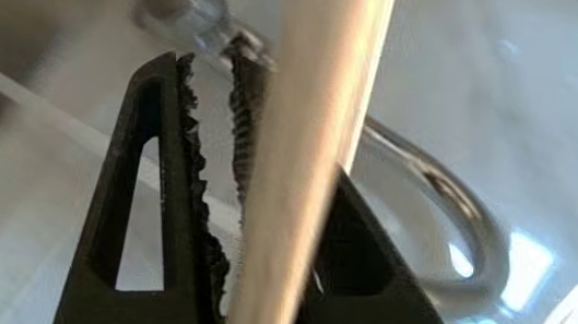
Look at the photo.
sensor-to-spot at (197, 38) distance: 51.5 cm
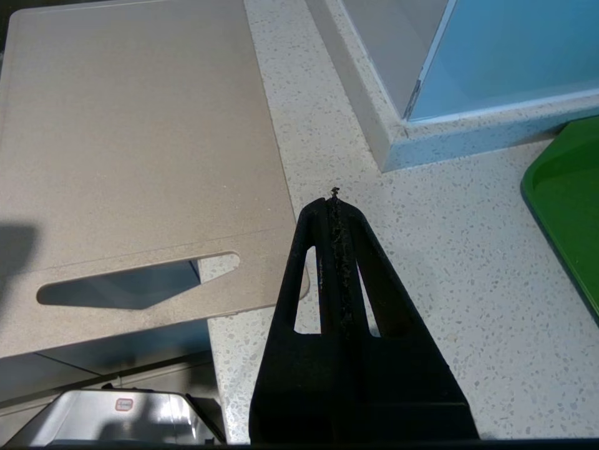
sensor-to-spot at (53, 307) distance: 28.2 cm
